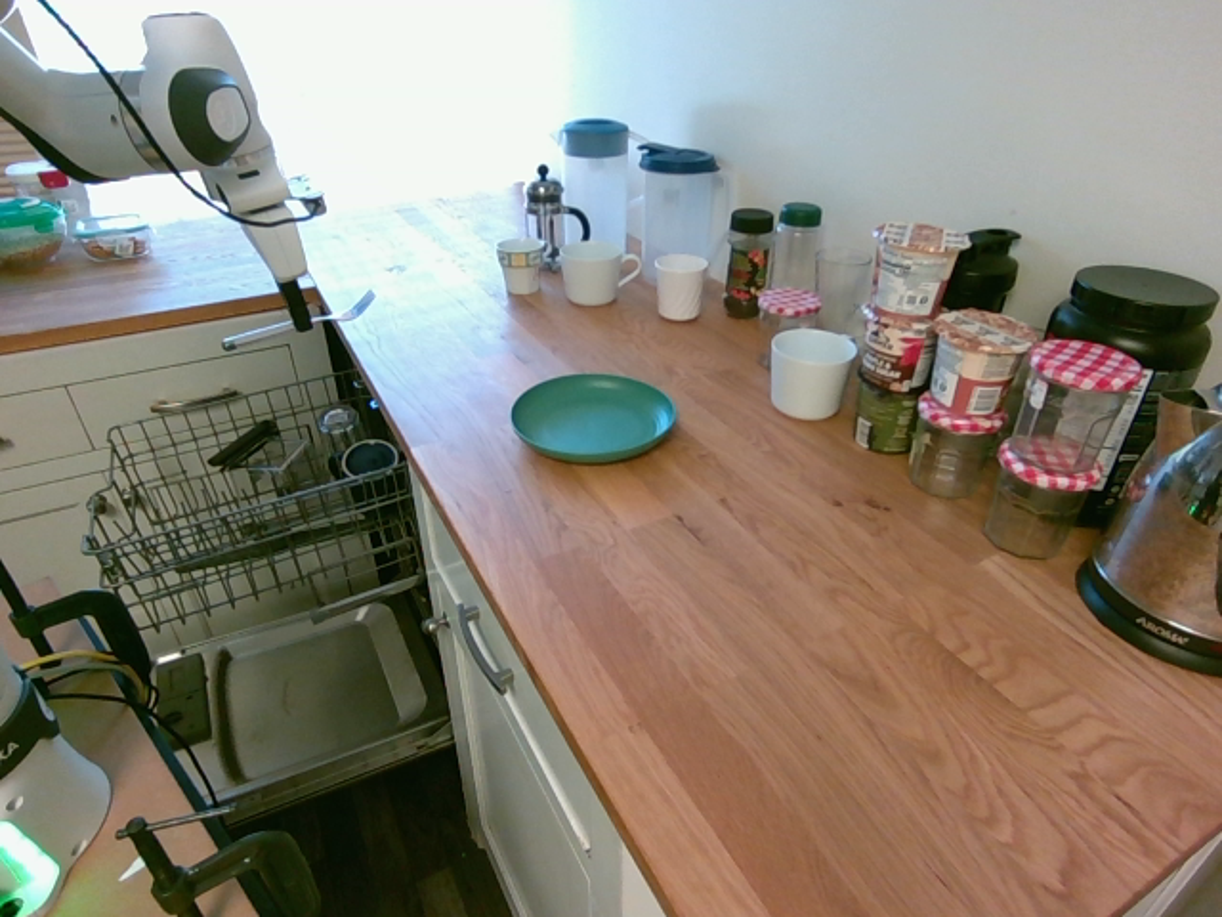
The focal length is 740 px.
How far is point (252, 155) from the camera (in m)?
0.793
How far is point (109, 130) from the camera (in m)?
0.678
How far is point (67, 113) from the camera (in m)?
0.675
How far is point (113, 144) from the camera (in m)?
0.685
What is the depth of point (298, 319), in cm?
93.6
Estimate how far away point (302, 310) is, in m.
0.931
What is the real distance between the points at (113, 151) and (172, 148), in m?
0.058
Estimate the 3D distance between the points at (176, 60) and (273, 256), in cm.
19.4
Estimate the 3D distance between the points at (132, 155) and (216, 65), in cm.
12.6
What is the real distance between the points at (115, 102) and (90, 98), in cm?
2.5
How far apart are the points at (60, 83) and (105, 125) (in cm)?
5.7
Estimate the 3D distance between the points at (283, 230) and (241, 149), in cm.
9.1
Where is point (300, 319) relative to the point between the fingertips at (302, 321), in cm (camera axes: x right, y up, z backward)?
0.3, 0.0, 1.3
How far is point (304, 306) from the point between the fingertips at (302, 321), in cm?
2.9
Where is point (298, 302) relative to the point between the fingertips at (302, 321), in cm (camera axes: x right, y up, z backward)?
0.7, 1.9, 2.9
